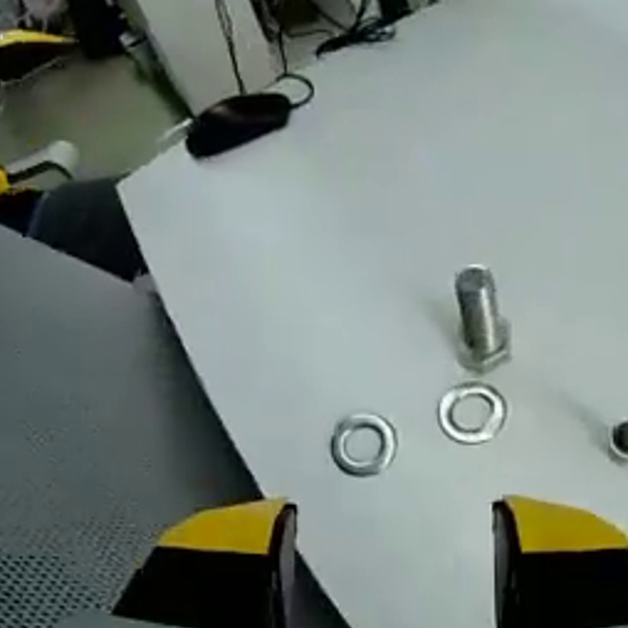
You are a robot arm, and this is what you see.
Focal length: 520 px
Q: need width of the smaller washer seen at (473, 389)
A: Around 3.5 centimeters.
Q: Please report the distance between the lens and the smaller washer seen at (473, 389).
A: Around 27.1 centimeters.
